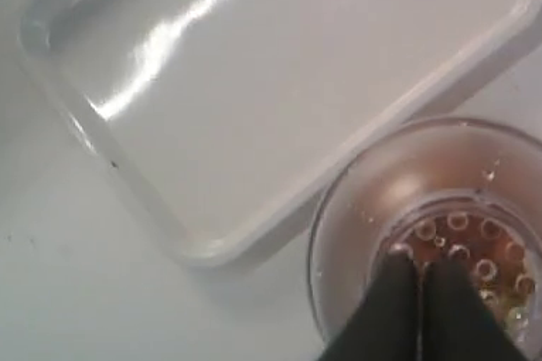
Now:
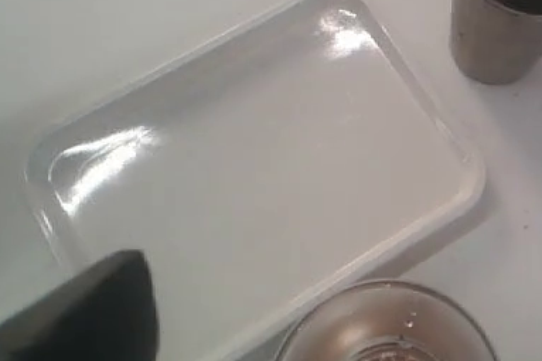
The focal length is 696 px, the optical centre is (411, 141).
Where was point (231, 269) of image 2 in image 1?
[264, 125]
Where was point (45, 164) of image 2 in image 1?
[42, 33]
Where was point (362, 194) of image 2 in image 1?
[400, 23]
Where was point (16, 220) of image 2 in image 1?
[25, 97]
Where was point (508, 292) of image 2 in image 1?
out of view
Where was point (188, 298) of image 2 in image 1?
[223, 160]
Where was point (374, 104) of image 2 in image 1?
out of view
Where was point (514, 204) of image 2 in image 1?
out of view
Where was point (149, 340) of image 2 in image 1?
on the gripper
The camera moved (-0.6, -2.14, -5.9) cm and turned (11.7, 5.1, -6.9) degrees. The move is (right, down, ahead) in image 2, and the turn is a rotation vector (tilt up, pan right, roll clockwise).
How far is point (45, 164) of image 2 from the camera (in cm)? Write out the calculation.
In image 1: (42, 33)
Lens distortion: small
With the camera's turn undone = (42, 33) rotated by (-11.7, -5.1, 6.9) degrees = (-26, 125)
Disparity in x = -26 - 45 = -71 px
Pixels from centre = -26 - 411 = -437 px
Depth = (focal length * move right - pixels from centre * move ahead) / disparity = (696 * (-0.6) - (-437) * (-5.9)) / (-71) = (-417.6 - 2578.3) / (-71) = -2995.9 / (-71) = 42.2 cm
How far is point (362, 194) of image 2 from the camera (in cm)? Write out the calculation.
In image 1: (400, 23)
Lens distortion: small
With the camera's turn undone = (400, 23) rotated by (-11.7, -5.1, 6.9) degrees = (344, 162)
Disparity in y = 162 - 194 = -32 px
Pixels from centre = 162 - 141 = 21 px
Depth = (focal length * move down - pixels from centre * move ahead) / disparity = (696 * (-2.14) - 21 * (-5.9)) / (-32) = (-1489.44 - (-123.9)) / (-32) = -1365.54 / (-32) = 42.7 cm
